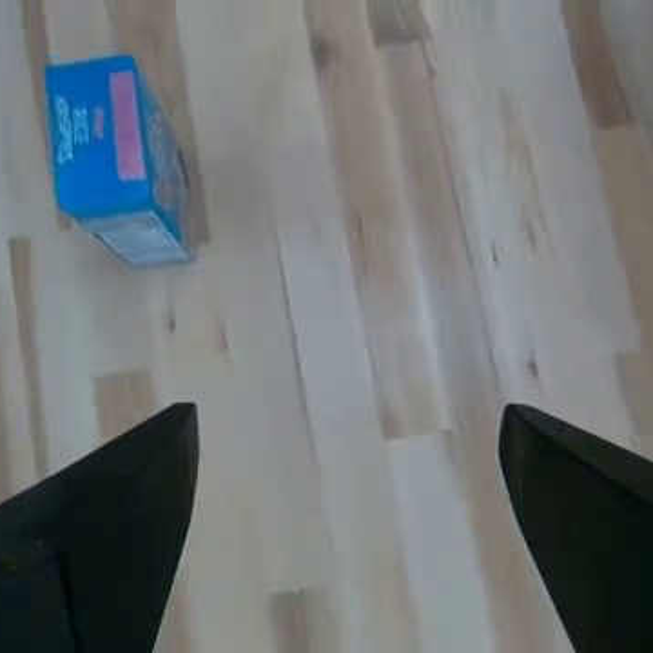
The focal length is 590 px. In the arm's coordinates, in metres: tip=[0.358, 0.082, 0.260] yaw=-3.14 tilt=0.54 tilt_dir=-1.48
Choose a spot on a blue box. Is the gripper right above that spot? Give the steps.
Blue box: pixel (118, 162)
Where the gripper would land: (334, 435)
Offset right in the image ≈ -0.100 m
Offset up in the image ≈ 0.123 m
Image right, in the arm's axes = (cos(yaw), sin(yaw)) = (cos(-3.14), sin(-3.14)) = (-1.000, -0.002)
Image up, in the arm's axes = (-sin(yaw), cos(yaw)) = (0.002, -1.000)
Move = offset right · image right + offset up · image up = -0.100 · (-1.000, -0.002) + 0.123 · (0.002, -1.000) = (0.100, -0.123) m
New position = tip + move = (0.358, 0.082) + (0.100, -0.123) = (0.458, -0.041) m
Length of the move = √(0.100² + (-0.123)²) = 0.159 m
Lined up (within 0.02 m)? 0.159 ≥ 0.02, so no
